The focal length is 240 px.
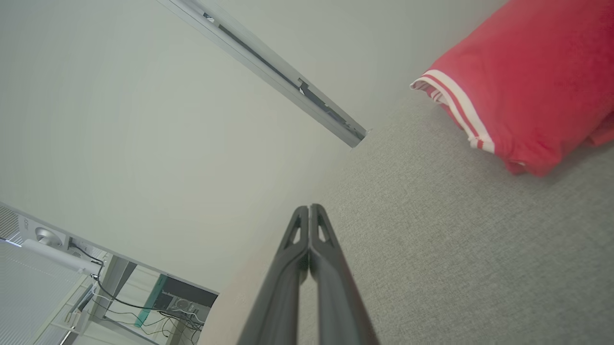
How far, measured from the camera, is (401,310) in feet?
0.648

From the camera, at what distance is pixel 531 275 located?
0.460 feet

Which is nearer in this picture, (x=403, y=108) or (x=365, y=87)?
(x=403, y=108)

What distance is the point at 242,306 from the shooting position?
47.1cm

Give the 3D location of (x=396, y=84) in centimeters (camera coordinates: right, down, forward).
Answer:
(26.1, -30.4, 66.2)

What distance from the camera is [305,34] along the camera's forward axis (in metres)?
0.600

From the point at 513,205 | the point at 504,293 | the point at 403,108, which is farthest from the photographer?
the point at 403,108

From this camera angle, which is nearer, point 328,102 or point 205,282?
point 328,102

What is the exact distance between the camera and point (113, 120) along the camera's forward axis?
0.706m

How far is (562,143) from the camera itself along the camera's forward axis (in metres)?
0.150

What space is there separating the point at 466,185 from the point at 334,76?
1.800ft

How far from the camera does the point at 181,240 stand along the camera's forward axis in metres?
0.947

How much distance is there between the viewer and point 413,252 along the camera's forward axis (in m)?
0.215

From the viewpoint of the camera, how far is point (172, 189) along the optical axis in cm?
82.9

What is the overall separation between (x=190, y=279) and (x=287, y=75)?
0.938m

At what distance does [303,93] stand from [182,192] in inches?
21.43

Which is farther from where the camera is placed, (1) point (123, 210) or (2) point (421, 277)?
(1) point (123, 210)

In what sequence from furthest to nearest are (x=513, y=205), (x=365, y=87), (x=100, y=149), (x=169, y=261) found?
(x=169, y=261) > (x=100, y=149) > (x=365, y=87) > (x=513, y=205)

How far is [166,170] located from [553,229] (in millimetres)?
909

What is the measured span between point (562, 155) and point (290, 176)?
697 mm

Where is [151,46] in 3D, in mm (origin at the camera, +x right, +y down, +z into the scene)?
(-407, -385, 612)

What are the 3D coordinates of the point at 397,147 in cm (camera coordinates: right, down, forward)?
(13.0, -6.2, 32.9)

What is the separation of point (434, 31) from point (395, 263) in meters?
0.653
